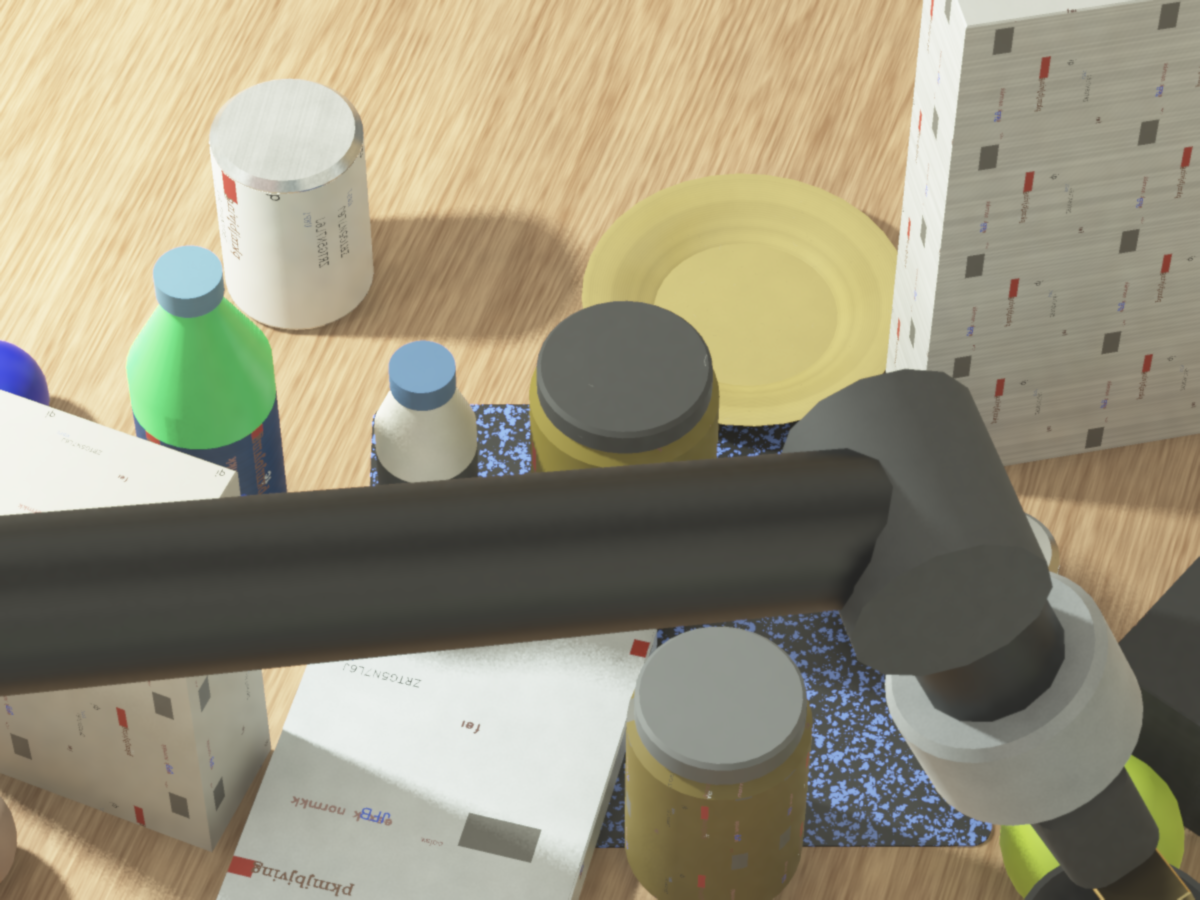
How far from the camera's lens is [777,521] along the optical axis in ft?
3.322

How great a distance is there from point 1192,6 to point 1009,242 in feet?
0.495

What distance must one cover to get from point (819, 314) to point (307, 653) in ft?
2.980

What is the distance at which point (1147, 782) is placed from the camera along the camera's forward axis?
5.233 ft

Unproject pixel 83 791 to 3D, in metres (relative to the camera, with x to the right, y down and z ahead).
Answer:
(-0.232, 0.153, 1.657)

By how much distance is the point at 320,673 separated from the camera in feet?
5.527

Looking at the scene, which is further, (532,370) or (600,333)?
(532,370)

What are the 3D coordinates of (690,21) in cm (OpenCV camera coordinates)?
(4.8, -22.8, 196.8)

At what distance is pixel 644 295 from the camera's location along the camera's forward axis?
1.841m

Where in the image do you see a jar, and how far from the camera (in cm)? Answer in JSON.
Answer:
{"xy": [717, 767], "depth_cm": 153.5}

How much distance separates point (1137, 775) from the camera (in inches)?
62.82

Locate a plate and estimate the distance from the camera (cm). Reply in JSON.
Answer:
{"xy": [758, 286], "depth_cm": 184.8}

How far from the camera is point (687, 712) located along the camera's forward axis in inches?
61.05

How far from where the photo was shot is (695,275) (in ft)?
6.078

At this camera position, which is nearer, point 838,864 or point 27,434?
point 27,434

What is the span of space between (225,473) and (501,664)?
21.9cm

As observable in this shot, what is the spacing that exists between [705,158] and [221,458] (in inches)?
14.91

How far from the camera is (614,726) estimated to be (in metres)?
1.667

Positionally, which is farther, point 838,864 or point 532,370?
point 532,370
